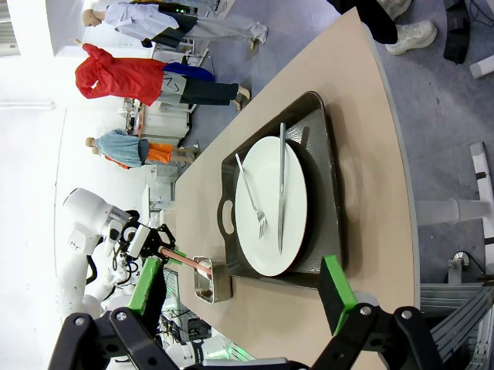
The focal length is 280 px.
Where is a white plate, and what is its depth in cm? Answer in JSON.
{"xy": [297, 215], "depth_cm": 43.6}
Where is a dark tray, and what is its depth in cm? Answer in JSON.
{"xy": [327, 154], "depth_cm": 40.0}
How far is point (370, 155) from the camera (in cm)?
33.1
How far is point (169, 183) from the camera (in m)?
4.17
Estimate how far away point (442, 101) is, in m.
0.93
